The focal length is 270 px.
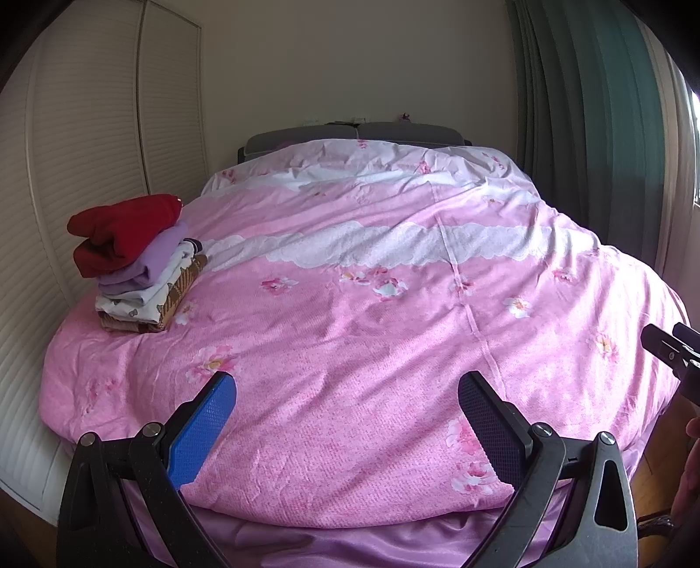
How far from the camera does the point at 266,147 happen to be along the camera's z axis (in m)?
1.80

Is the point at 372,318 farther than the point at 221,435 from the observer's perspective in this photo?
Yes

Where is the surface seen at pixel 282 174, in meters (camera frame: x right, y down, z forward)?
(-0.223, -0.423, 0.867)

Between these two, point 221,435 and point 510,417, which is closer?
point 510,417

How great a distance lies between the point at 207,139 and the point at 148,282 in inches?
90.00

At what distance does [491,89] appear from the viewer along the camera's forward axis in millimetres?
1688

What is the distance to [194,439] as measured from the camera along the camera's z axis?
70 millimetres

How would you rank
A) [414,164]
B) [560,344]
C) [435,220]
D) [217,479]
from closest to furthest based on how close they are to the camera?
[217,479] → [560,344] → [435,220] → [414,164]

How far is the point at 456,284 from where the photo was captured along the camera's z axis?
1.535 feet

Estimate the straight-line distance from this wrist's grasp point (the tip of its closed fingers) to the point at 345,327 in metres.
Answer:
0.26

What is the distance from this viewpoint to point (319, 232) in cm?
59.2

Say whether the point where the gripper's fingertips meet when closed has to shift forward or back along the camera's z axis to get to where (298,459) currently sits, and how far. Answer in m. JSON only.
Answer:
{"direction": "forward", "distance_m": 0.093}

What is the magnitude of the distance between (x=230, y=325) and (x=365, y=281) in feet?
0.82

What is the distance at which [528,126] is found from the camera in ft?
5.29

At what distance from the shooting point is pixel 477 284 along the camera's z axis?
0.46 m

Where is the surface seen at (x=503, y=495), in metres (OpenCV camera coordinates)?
(0.149, 0.189, 0.168)

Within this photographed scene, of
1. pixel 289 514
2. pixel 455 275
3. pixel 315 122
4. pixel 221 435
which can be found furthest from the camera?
pixel 315 122

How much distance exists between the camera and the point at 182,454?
61 mm

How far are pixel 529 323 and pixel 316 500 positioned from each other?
0.39 m

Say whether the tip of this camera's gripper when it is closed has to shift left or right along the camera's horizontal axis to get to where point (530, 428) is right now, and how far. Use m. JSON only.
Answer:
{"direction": "right", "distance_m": 0.057}

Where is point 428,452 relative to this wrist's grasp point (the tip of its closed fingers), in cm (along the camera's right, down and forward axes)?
(7.9, 11.6, 8.7)

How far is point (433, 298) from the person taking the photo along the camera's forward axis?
439mm

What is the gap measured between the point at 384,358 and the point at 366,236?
33.0cm

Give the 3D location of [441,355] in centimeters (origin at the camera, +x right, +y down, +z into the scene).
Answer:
(12.2, 7.8, 32.5)

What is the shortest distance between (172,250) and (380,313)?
425mm

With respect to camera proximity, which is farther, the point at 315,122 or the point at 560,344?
the point at 315,122

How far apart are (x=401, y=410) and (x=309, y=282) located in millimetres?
295
